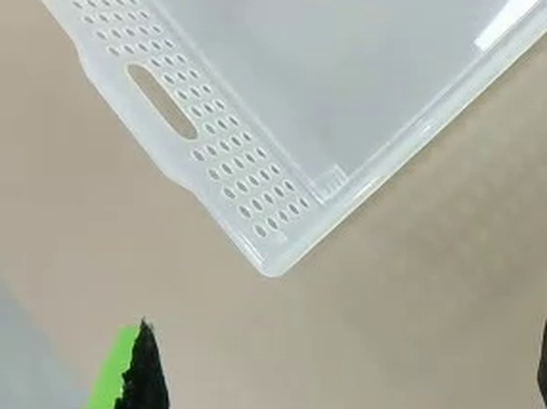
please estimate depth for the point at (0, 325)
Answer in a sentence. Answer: Along the camera's viewing axis, the point at (0, 325) is 168.7 centimeters out.
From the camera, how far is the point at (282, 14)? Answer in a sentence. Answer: The z-distance from the camera to the point at (282, 14) is 36.4 centimeters.
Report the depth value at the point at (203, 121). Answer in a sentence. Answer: The point at (203, 121) sits 35.9 centimeters from the camera.
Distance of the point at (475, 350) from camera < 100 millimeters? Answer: no
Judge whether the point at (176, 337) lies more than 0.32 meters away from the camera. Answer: yes
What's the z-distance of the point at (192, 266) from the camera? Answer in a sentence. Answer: Seen from the camera, the point at (192, 266) lies at a depth of 43.1 centimeters.
